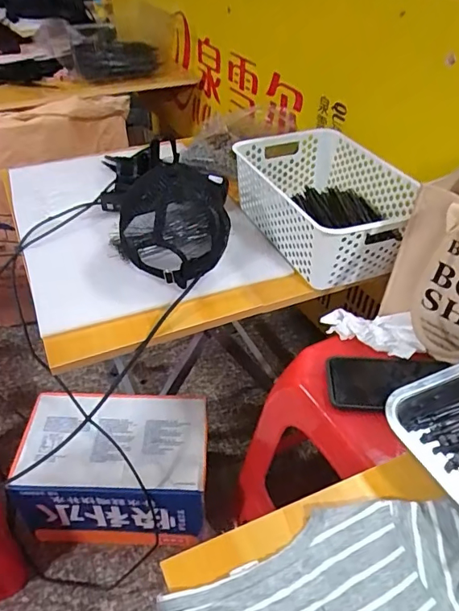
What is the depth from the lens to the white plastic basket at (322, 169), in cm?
76.8
